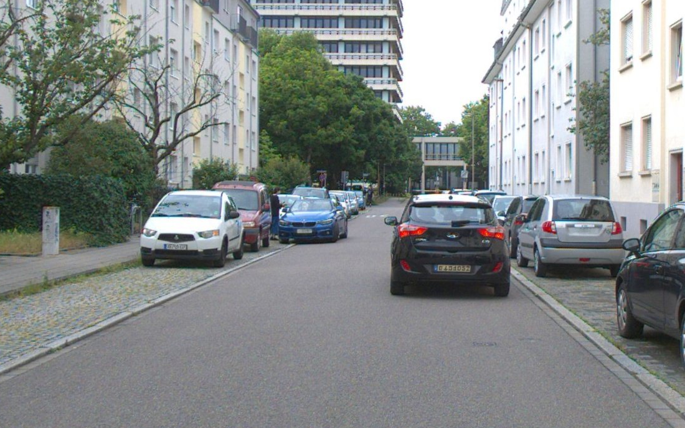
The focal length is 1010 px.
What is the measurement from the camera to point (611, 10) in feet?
104

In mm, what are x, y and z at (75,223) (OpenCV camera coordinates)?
(-6568, 225, 25747)

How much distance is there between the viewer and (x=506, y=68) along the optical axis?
213 feet

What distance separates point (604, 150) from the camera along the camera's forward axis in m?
36.2

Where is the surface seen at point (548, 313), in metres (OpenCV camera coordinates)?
(2.69, 1.25, 12.99)

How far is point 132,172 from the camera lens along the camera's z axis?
118 ft

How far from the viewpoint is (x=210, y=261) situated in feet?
68.3

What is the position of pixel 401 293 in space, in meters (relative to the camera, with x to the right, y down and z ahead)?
(0.87, 1.10, 14.65)

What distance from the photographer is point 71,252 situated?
77.7 feet

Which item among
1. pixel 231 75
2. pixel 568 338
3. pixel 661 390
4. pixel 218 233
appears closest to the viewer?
pixel 661 390

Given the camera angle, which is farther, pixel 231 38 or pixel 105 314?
pixel 231 38

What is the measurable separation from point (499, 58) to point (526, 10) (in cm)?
1773

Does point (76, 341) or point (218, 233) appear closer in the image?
point (76, 341)

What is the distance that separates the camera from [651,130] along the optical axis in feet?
88.2

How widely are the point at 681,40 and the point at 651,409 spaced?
19.5 metres

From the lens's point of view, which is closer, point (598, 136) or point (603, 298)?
point (603, 298)

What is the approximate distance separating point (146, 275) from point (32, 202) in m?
7.23

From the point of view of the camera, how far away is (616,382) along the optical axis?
8.11 meters

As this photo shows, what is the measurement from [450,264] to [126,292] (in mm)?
5389

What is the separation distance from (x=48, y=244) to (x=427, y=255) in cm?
1075

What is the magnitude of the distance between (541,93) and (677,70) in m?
24.7

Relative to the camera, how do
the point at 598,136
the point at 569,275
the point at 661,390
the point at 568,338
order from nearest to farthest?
the point at 661,390 < the point at 568,338 < the point at 569,275 < the point at 598,136

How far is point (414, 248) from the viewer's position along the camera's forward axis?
1413 centimetres
